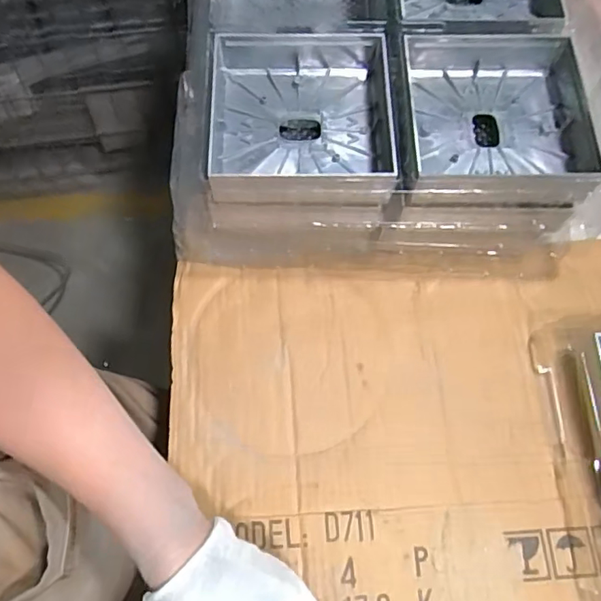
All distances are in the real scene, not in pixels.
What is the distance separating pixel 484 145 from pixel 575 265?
14.7cm

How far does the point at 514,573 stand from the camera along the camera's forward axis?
38.5 cm

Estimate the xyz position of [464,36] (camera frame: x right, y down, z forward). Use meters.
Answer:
(0.134, -0.216, 0.455)

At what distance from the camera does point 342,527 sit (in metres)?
0.389

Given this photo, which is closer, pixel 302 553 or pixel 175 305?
pixel 302 553

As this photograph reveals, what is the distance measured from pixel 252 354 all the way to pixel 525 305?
9.44 inches

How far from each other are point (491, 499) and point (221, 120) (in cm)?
36.0

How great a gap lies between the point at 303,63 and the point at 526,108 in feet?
0.625

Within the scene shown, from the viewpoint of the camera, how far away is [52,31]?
107.4 cm

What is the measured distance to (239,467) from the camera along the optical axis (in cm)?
41.1

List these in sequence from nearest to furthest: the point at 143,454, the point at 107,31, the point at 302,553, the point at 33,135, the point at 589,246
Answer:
the point at 143,454 < the point at 302,553 < the point at 589,246 < the point at 107,31 < the point at 33,135

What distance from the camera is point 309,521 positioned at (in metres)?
0.390

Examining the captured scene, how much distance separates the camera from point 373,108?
1.488 ft

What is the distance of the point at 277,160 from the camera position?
0.428 metres

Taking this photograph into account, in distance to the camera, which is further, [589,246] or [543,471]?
[589,246]

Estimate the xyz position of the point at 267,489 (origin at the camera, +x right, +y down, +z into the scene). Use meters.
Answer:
(-0.025, 0.143, 0.401)

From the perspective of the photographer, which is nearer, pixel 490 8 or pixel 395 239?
pixel 395 239

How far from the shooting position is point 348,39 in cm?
45.3

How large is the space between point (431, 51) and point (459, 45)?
22 mm

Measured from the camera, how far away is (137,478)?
11.76 inches

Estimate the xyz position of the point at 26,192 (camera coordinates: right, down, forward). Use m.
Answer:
(-0.709, -0.279, 1.385)

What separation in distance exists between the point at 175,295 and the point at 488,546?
31.6 centimetres

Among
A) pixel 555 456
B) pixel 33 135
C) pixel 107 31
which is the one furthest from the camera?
pixel 33 135
